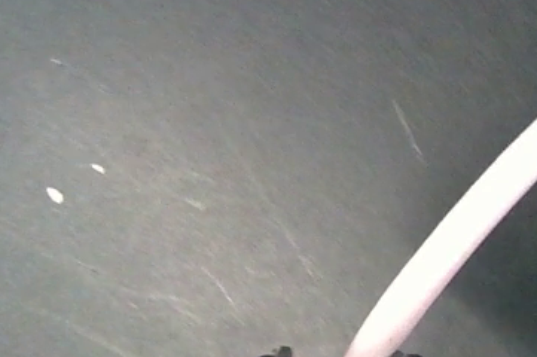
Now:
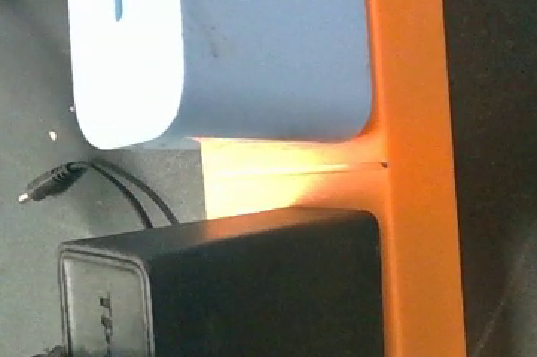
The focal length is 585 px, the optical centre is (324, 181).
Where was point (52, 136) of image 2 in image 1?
[54, 195]
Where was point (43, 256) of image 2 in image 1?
[13, 351]
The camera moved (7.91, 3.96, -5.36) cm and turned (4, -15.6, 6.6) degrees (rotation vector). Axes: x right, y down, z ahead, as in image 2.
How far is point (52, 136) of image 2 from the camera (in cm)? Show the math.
Same point in image 1: (54, 195)
Lens distortion: small
With the camera's turn undone = (54, 195) rotated by (-4, 15.6, -6.6) degrees = (234, 253)
Disparity in x = 234 - 52 = 182 px
Pixels from centre = 234 - 324 = -90 px
Depth = (focal length × move right - pixels from centre × move ahead) / disparity = (585 × 7.91 - (-90) × (-5.36)) / 182 = (4627.35 - 482.4) / 182 = 4144.95 / 182 = 22.8 cm
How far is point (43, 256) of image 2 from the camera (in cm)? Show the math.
Same point in image 1: (13, 351)
Lens distortion: small
With the camera's turn undone = (13, 351) rotated by (-4, 15.6, -6.6) degrees = (212, 402)
Disparity in x = 212 - 43 = 169 px
Pixels from centre = 212 - 324 = -112 px
Depth = (focal length × move right - pixels from centre × move ahead) / disparity = (585 × 7.91 - (-112) × (-5.36)) / 169 = (4627.35 - 600.32) / 169 = 4027.03 / 169 = 23.8 cm
